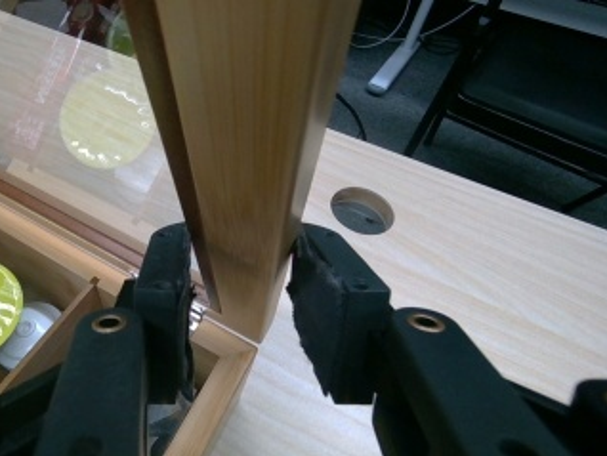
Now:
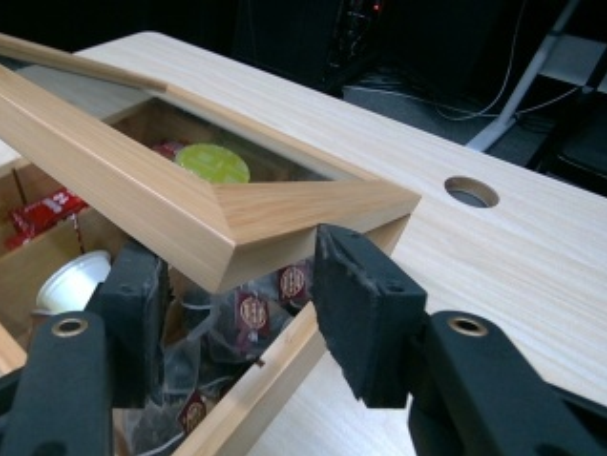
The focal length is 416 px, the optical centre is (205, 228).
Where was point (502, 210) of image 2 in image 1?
[398, 235]
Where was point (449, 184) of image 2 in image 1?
[338, 197]
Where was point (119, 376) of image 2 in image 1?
on the gripper
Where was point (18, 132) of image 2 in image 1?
out of view
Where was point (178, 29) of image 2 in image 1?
out of view
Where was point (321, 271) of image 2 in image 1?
on the gripper
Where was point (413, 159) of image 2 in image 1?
hidden
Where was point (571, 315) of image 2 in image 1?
hidden
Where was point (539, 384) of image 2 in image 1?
on the gripper
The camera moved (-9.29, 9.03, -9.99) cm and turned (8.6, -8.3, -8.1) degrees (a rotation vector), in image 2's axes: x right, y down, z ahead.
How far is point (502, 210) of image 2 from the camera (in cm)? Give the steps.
Same point in image 1: (398, 235)
Lens distortion: small
Without the rotation = (398, 235) rotated by (-8.6, 8.3, 8.1) degrees = (474, 336)
Shift in y = 336 − 210 = 126 px
Pixels from centre = 336 − 228 = 108 px
Depth = (focal length × move down − pixels from centre × move ahead) / shift = (416 × 9.03 − 108 × (-9.99)) / 126 = (3756.48 − (-1078.92)) / 126 = 4835.4 / 126 = 38.4 cm
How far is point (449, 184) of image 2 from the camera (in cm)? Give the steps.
Same point in image 1: (338, 197)
Lens distortion: small
Without the rotation = (338, 197) rotated by (-8.6, 8.3, 8.1) degrees = (407, 284)
Shift in y = 284 − 184 = 100 px
Pixels from centre = 284 − 228 = 56 px
Depth = (focal length × move down − pixels from centre × move ahead) / shift = (416 × 9.03 − 56 × (-9.99)) / 100 = (3756.48 − (-559.44)) / 100 = 4315.92 / 100 = 43.2 cm
